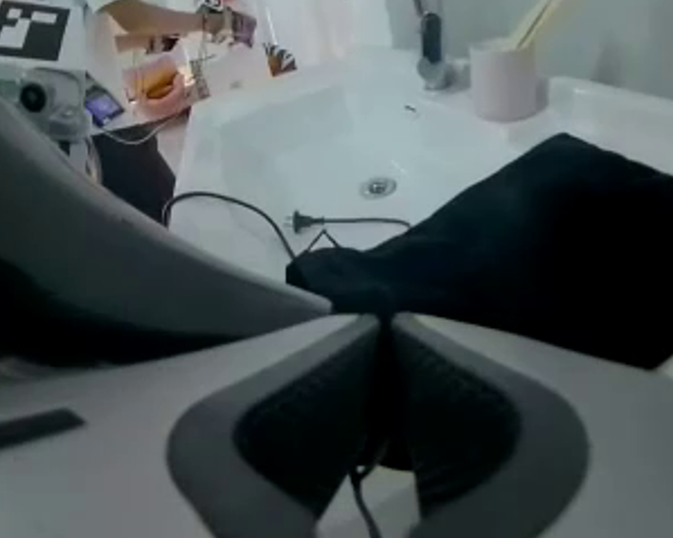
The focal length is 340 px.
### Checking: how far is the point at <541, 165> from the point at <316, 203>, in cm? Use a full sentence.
The distance of the point at <541, 165> from the point at <316, 203> is about 40.4 centimetres.

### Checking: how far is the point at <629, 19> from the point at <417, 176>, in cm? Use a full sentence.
The distance of the point at <629, 19> from the point at <417, 176> is about 42.0 centimetres.

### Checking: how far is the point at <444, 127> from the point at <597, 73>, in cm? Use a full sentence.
The distance of the point at <444, 127> from the point at <597, 73> is about 27.1 centimetres.

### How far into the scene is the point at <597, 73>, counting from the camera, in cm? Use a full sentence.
The point at <597, 73> is at a depth of 37.2 centimetres.

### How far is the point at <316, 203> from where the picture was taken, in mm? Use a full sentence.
The range from the camera to the point at <316, 203> is 605 millimetres.

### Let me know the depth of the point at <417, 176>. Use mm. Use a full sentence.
The camera sees the point at <417, 176> at a depth of 558 millimetres.

